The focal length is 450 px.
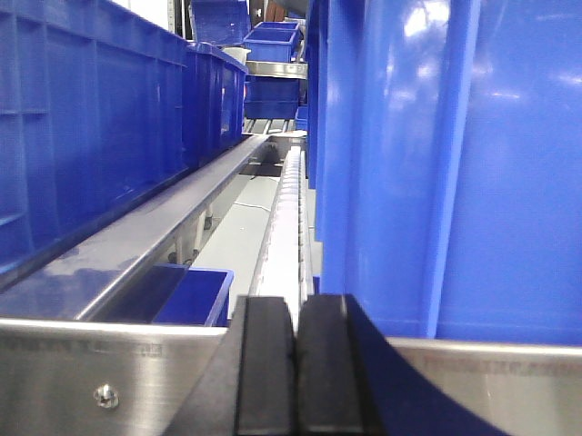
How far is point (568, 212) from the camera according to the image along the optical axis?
17.9 cm

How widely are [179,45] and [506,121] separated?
0.423 meters

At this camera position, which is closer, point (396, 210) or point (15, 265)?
point (396, 210)

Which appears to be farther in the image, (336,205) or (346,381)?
(336,205)

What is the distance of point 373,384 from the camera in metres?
0.074

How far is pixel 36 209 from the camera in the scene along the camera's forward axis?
266 millimetres

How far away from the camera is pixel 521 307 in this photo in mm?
196

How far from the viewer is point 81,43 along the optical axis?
29.7cm

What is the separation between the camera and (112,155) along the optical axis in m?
0.362

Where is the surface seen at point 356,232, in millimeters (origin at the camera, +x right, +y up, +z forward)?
(29, -13, 195)

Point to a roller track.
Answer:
(289,209)

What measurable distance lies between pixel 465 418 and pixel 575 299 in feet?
0.457

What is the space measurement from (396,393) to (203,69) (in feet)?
1.995

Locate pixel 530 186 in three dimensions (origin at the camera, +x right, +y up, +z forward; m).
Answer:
(0.094, 0.006, 0.176)

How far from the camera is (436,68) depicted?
168mm

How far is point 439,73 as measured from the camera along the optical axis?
0.551 ft

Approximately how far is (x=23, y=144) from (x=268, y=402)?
0.783ft

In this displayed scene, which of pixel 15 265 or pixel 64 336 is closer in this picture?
pixel 64 336
